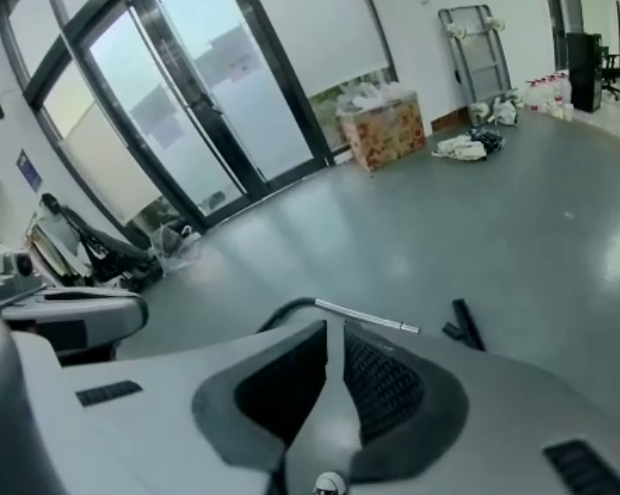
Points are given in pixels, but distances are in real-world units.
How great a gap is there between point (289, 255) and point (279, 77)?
150.4 cm

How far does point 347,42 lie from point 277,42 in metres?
0.613

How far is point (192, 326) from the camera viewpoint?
4.431ft

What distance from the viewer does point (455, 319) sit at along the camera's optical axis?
26.99 inches

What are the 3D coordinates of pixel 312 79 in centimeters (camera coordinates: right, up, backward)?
(-1.9, 146.0, -151.3)

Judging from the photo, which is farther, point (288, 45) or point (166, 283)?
point (166, 283)

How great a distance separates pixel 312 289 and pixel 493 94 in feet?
7.710

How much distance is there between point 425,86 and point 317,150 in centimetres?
121.0

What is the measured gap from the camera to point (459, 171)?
117.4cm

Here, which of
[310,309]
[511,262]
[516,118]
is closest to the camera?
[511,262]

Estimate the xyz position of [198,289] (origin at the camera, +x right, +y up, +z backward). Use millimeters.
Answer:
(-880, -343, -1616)

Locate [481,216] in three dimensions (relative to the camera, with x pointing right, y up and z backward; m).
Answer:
(0.889, 0.140, -0.884)

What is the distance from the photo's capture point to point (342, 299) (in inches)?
39.15

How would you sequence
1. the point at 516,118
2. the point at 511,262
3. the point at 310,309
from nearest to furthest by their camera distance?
the point at 511,262, the point at 310,309, the point at 516,118

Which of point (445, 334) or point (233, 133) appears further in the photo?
point (233, 133)

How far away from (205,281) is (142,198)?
1338 millimetres

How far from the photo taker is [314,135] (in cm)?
181.9

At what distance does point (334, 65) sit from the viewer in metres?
1.444

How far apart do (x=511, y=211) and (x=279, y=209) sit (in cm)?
171.4

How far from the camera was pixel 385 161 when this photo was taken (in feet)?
5.328

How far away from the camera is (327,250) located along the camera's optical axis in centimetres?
126.8

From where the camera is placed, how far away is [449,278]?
79.5cm

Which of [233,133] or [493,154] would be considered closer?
[493,154]
